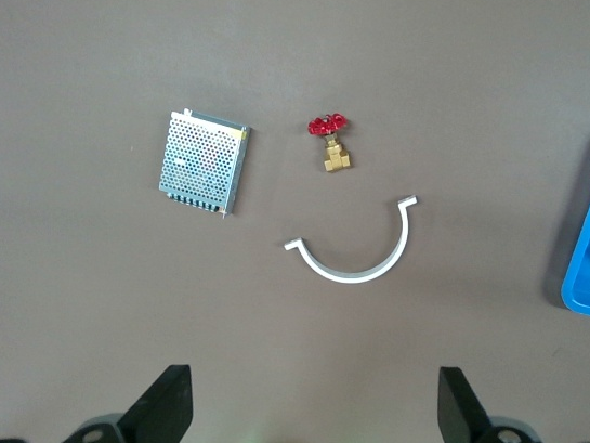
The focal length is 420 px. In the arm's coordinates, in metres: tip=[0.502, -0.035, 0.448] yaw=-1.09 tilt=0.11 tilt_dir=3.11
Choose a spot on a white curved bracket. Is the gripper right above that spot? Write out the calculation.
White curved bracket: pixel (375, 272)
Where the gripper would land: (350, 216)
Error right in the image: about 0.034 m
Error up in the image: about -0.079 m
Image right, in the arm's axes = (cos(yaw), sin(yaw)) = (cos(-1.09), sin(-1.09)) = (0.462, -0.887)
Image up, in the arm's axes = (-sin(yaw), cos(yaw)) = (0.887, 0.462)
Move = error right * image right + error up * image up = 0.034 * (0.462, -0.887) + (-0.079) * (0.887, 0.462) = (-0.054, -0.067) m
Target = tip + move = (0.502, -0.035) + (-0.054, -0.067) = (0.448, -0.102) m
Length of the move = sqrt((-0.054)^2 + (-0.067)^2) = 0.086 m
Lined up (within 0.02 m)? 0.086 >= 0.02, so no
